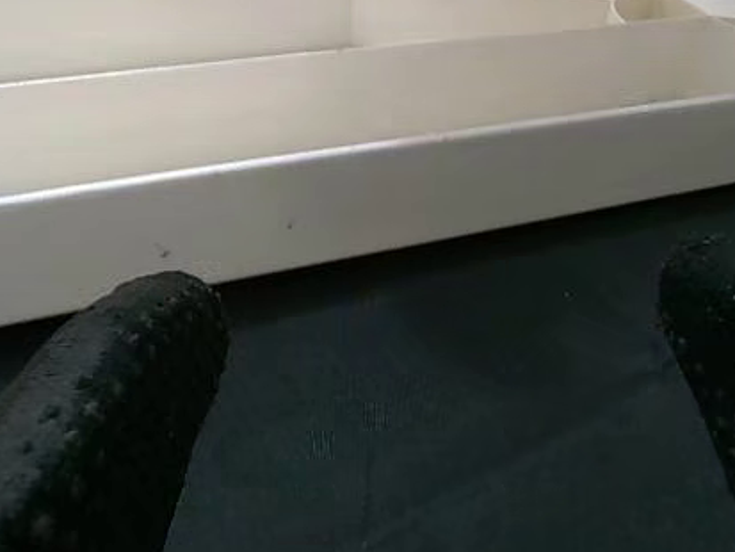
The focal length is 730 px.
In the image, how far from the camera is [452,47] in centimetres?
21.5

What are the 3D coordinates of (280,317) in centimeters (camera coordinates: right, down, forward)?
(-2.0, 1.0, 17.3)

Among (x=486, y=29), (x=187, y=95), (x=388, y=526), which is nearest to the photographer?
(x=388, y=526)

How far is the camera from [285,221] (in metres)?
0.179

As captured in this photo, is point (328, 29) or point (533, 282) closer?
point (533, 282)

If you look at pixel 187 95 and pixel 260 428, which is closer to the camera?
pixel 260 428

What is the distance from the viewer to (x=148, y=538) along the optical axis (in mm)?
75

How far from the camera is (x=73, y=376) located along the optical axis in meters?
0.068

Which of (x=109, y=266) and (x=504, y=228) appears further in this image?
(x=504, y=228)

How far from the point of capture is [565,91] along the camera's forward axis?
0.761ft

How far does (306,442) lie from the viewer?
0.149 metres

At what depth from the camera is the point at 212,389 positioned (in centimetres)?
9.4

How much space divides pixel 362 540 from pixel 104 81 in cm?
13.1

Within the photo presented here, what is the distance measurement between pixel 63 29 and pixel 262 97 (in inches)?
3.43

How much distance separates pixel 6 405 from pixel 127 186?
0.331 feet

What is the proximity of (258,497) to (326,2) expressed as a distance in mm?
188

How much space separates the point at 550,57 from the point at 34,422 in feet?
0.663

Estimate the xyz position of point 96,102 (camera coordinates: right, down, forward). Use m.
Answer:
(-0.071, -0.045, 0.190)

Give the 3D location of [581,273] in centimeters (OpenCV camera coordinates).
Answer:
(5.6, 0.0, 18.9)

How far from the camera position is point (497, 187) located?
19.3 centimetres

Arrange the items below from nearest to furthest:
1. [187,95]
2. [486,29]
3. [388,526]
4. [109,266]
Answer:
[388,526] < [109,266] < [187,95] < [486,29]

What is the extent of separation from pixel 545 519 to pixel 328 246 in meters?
0.085

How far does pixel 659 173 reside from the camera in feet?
0.687
